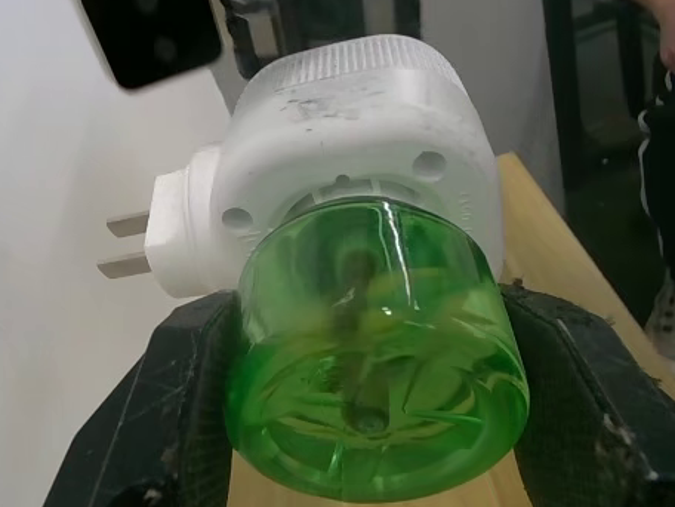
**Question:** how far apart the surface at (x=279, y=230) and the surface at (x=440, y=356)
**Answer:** About 0.036 metres apart.

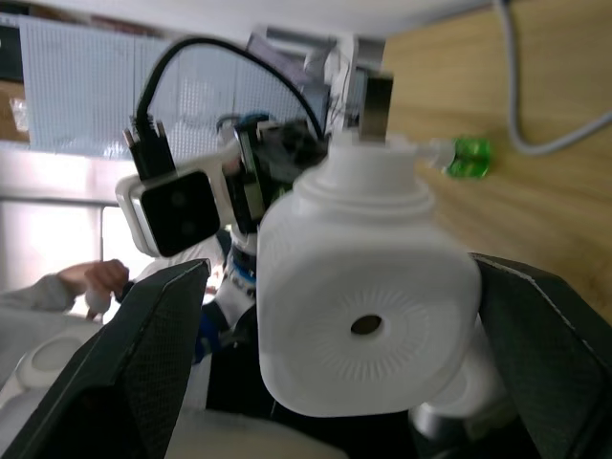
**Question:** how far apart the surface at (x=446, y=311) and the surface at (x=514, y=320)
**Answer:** About 0.015 metres apart.

